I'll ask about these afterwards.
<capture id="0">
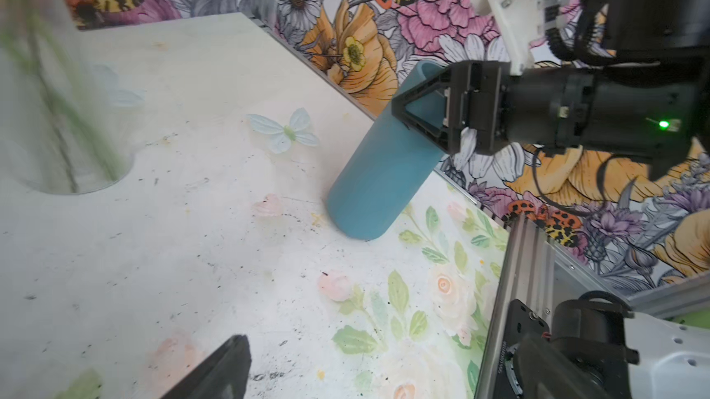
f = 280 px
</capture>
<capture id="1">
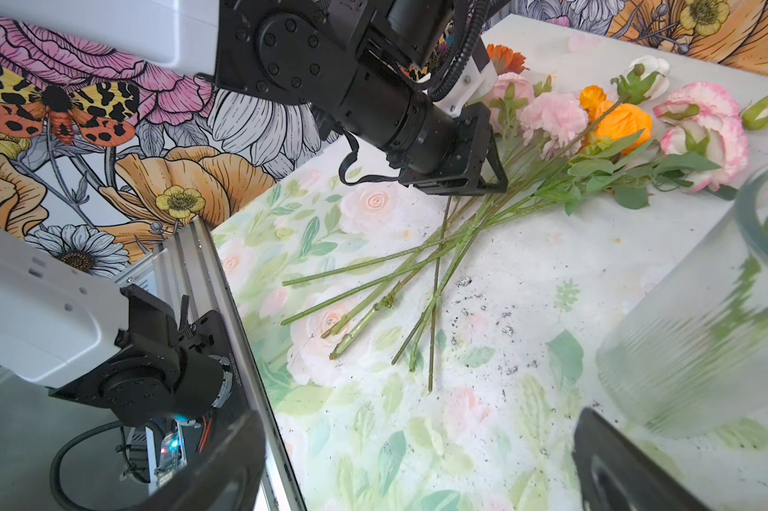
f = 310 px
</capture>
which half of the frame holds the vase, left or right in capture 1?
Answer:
right
